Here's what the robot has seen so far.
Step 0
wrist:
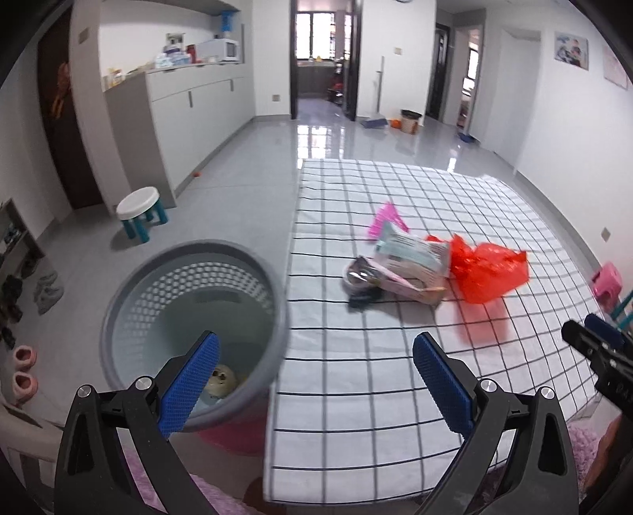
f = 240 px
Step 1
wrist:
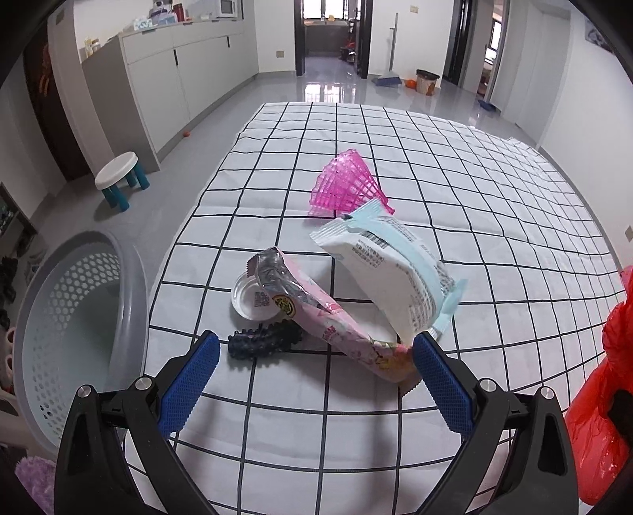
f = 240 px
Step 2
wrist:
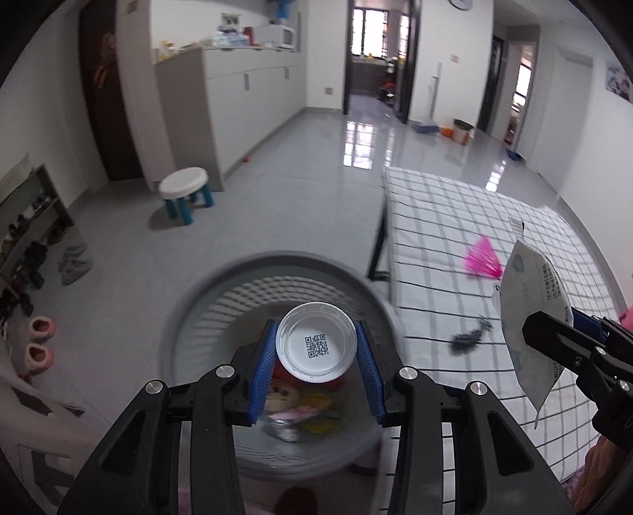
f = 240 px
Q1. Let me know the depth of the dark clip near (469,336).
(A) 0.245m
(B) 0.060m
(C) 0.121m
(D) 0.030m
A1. (A) 0.245m

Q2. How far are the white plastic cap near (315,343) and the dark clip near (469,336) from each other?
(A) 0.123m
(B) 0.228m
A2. (B) 0.228m

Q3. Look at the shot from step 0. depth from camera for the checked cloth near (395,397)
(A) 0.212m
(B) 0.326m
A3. (A) 0.212m

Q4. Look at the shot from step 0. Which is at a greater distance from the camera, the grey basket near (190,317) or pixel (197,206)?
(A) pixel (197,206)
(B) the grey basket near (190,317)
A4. (A) pixel (197,206)

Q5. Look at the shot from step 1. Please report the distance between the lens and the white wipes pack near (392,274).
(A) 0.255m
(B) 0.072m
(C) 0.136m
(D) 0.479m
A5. (C) 0.136m

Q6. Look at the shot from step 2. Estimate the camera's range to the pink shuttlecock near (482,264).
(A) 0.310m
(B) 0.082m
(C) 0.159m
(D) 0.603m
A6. (A) 0.310m

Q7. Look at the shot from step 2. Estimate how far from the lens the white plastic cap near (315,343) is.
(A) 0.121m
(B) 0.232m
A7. (A) 0.121m

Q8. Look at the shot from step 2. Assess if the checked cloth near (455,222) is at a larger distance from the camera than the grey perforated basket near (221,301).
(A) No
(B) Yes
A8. (B) Yes

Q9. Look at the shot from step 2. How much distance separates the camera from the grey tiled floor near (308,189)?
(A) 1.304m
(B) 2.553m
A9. (A) 1.304m

